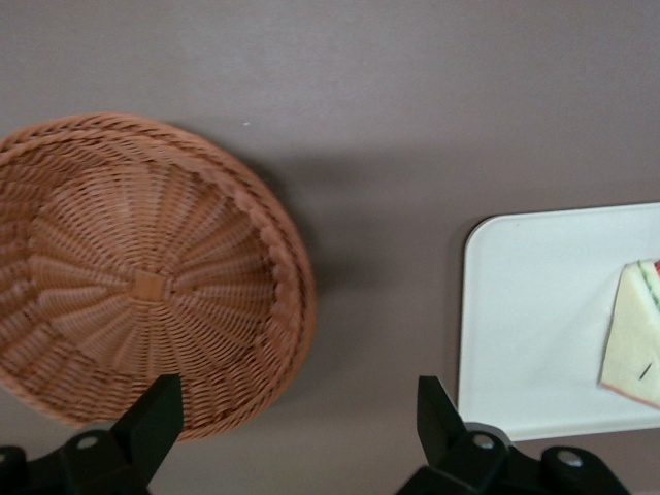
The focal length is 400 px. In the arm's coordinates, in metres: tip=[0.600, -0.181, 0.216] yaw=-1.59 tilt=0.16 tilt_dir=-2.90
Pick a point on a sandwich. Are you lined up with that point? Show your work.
Sandwich: at (633, 339)
Spot straight below the gripper: (307, 257)
Offset right in the image ≈ 0.314 m
Offset up in the image ≈ -0.105 m
Image right, in the arm's axes = (cos(yaw), sin(yaw)) = (cos(-1.59), sin(-1.59)) = (-0.019, -1.000)
Image up, in the arm's axes = (-sin(yaw), cos(yaw)) = (1.000, -0.019)
Move = offset right × image right + offset up × image up = 0.314 × (-0.019, -1.000) + (-0.105) × (1.000, -0.019) = (-0.111, -0.312) m
New position = tip + move = (0.600, -0.181) + (-0.111, -0.312) = (0.489, -0.493) m
Distance to move = √((-0.111)² + (-0.312)²) = 0.331 m
Lined up (within 0.02 m)? 0.331 ≥ 0.02, so no
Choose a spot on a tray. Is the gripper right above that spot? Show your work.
Tray: at (535, 319)
Spot straight below the gripper: (307, 257)
Offset right in the image ≈ 0.228 m
Offset up in the image ≈ -0.094 m
Image right, in the arm's axes = (cos(yaw), sin(yaw)) = (cos(-1.59), sin(-1.59)) = (-0.019, -1.000)
Image up, in the arm's axes = (-sin(yaw), cos(yaw)) = (1.000, -0.019)
Move = offset right × image right + offset up × image up = 0.228 × (-0.019, -1.000) + (-0.094) × (1.000, -0.019) = (-0.098, -0.226) m
New position = tip + move = (0.600, -0.181) + (-0.098, -0.226) = (0.502, -0.407) m
Distance to move = √((-0.098)² + (-0.226)²) = 0.246 m
Lined up (within 0.02 m)? 0.246 ≥ 0.02, so no
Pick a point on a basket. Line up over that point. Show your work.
Basket: at (144, 279)
Spot straight below the gripper: (307, 257)
Offset right in the image ≈ -0.147 m
Offset up in the image ≈ -0.032 m
Image right, in the arm's axes = (cos(yaw), sin(yaw)) = (cos(-1.59), sin(-1.59)) = (-0.019, -1.000)
Image up, in the arm's axes = (-sin(yaw), cos(yaw)) = (1.000, -0.019)
Move = offset right × image right + offset up × image up = -0.147 × (-0.019, -1.000) + (-0.032) × (1.000, -0.019) = (-0.029, 0.148) m
New position = tip + move = (0.600, -0.181) + (-0.029, 0.148) = (0.571, -0.033) m
Distance to move = √((-0.029)² + 0.148²) = 0.151 m
Lined up before the move (within 0.02 m)? 0.151 ≥ 0.02, so no
